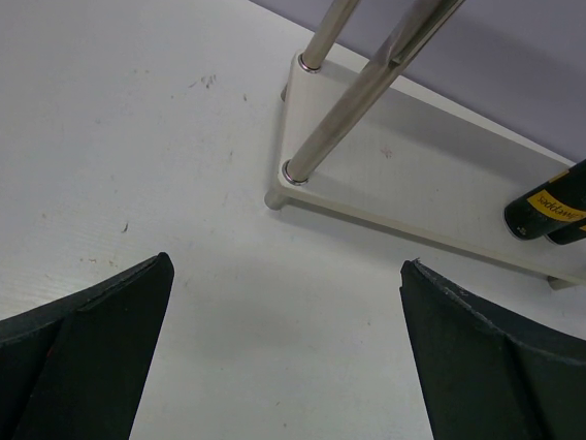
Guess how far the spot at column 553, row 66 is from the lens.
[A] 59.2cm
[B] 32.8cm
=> [A]
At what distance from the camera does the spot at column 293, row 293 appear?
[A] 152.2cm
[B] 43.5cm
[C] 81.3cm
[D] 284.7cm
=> [B]
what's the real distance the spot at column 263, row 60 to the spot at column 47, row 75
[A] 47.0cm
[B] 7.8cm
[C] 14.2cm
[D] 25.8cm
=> [D]
